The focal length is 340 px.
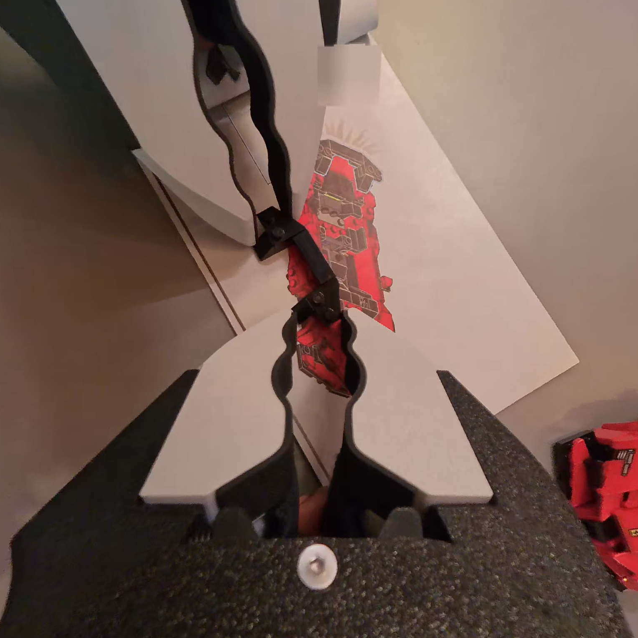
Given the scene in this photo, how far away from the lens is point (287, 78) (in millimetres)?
110

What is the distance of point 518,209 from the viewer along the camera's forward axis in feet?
0.53

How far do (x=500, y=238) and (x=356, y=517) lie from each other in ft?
0.46

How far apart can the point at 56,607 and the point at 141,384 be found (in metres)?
0.10

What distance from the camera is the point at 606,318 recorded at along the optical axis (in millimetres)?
155

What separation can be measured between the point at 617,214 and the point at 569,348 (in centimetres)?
7.2

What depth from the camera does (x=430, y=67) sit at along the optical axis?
6.70 inches

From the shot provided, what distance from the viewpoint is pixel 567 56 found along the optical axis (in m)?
0.17

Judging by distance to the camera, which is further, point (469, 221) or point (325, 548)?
point (469, 221)

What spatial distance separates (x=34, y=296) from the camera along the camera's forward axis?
146 mm

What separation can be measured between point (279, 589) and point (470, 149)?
0.610 feet

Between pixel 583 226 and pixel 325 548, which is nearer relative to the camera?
pixel 325 548

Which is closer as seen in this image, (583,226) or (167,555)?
(167,555)

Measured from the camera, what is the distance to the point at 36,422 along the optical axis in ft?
0.45

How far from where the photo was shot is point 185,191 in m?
0.12

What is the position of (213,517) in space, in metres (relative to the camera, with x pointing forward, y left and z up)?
(0.062, 0.020, -0.038)

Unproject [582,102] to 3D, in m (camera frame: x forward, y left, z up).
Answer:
(0.171, -0.132, 0.107)

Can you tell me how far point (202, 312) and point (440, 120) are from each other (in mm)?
145

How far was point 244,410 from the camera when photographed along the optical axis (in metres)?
0.08

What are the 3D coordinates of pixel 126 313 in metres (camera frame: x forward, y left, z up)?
(0.147, 0.083, 0.002)

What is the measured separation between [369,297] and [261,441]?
9.5 cm
